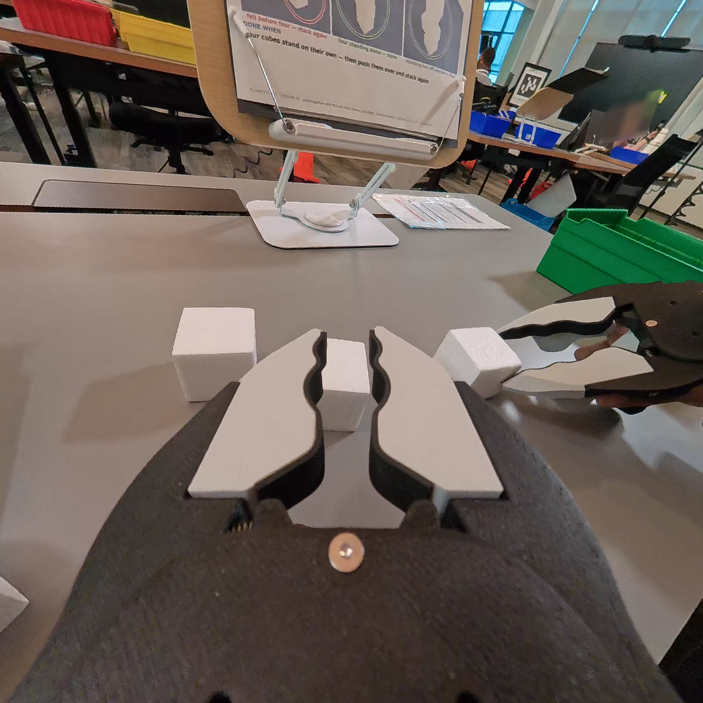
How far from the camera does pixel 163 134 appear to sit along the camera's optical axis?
5.198ft

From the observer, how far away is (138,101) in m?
1.335

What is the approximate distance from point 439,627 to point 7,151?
11.462 ft

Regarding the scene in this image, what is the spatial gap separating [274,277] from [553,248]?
45.4 centimetres

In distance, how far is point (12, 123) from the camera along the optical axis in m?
2.493

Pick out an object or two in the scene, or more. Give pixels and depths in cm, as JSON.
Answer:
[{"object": "green bin", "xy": [624, 251], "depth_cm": 40.8}, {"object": "grey table", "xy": [114, 274], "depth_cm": 30.1}, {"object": "laminated sheet", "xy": [437, 213], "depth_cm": 66.0}]

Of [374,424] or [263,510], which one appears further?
[374,424]

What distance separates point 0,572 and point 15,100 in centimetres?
204.1

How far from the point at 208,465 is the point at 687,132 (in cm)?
803.9

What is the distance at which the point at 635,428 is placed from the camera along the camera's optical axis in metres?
0.285

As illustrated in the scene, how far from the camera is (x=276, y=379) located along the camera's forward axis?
94mm

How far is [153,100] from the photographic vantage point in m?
1.346

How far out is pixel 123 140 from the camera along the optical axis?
2729 millimetres

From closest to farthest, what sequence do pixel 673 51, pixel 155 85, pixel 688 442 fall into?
1. pixel 688 442
2. pixel 155 85
3. pixel 673 51

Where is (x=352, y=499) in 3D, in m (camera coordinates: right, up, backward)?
(0.000, -0.095, -0.190)

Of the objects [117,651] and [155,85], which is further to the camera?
[155,85]

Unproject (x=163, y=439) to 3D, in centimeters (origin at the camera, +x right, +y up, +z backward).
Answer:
(-12.3, -5.8, -19.3)

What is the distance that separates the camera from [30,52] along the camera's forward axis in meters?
1.100
